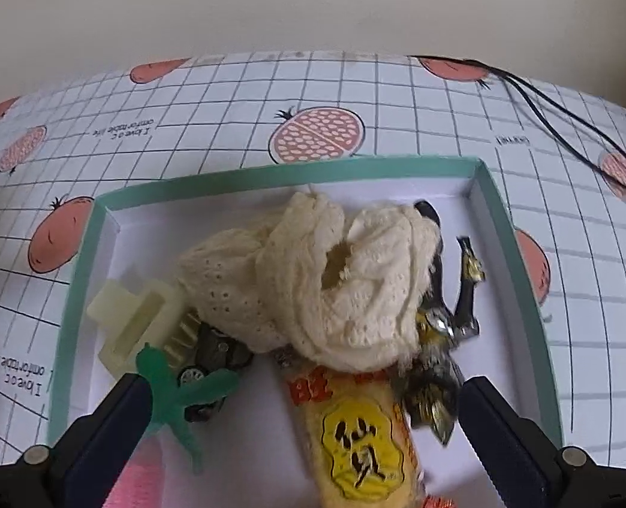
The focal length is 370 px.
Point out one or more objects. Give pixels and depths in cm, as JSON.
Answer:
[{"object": "teal-rimmed box", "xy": [502, 228], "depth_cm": 17.1}]

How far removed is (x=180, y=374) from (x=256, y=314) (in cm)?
3.9

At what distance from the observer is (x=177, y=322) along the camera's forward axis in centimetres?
15.0

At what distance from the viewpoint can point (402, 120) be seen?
25.0cm

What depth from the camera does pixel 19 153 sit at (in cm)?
29.3

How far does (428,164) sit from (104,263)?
19.8 cm

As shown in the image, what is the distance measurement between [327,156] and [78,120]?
263 mm

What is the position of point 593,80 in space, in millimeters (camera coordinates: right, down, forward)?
(318, -200, 293)

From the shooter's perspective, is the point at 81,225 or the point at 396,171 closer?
the point at 396,171

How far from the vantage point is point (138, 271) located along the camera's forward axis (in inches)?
7.89

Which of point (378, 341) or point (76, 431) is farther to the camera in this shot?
point (378, 341)

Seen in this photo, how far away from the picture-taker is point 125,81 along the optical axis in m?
0.321

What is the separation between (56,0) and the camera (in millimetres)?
294

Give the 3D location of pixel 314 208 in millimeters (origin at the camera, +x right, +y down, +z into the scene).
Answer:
(1, -18, 143)

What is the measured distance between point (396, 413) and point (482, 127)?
8.42 inches

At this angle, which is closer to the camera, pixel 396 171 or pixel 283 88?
pixel 396 171

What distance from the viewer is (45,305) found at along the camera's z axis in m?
0.197

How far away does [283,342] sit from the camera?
0.474 feet
